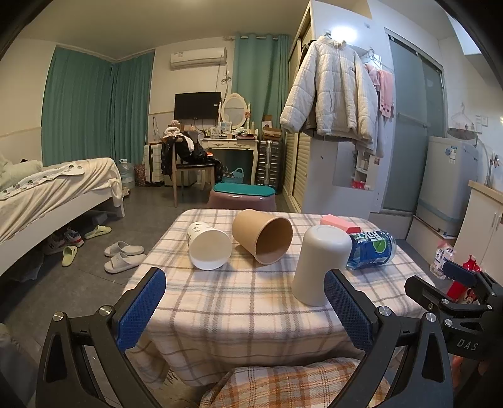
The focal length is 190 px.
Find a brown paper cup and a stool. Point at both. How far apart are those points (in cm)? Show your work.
Brown paper cup: pixel (264, 240), depth ≈ 38.6 cm
Stool: pixel (242, 196), depth ≈ 88.1 cm
Gap in the image plane ≈ 14.4 cm
Depth gap = 88.1 − 38.6 = 49.5 cm
Straight-line distance = √(gap in the image plane² + depth gap²) = √(14.4² + 49.5²) = 51.6 cm
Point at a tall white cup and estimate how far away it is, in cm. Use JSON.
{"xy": [321, 267], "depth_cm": 22.1}
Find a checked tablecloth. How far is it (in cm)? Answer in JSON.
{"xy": [245, 301], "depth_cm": 25.0}
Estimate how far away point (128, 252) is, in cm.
109.1
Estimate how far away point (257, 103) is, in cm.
246.7
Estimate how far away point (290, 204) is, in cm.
201.2
